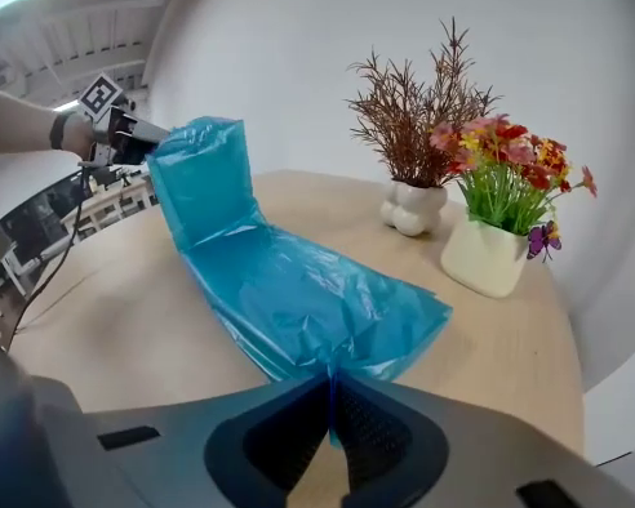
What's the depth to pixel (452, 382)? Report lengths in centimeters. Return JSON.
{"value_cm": 10.7}

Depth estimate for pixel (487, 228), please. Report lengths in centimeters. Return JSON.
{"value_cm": 15.9}

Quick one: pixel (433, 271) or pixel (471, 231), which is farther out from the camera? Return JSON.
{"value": "pixel (433, 271)"}

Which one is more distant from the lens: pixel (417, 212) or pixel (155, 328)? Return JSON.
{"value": "pixel (417, 212)"}

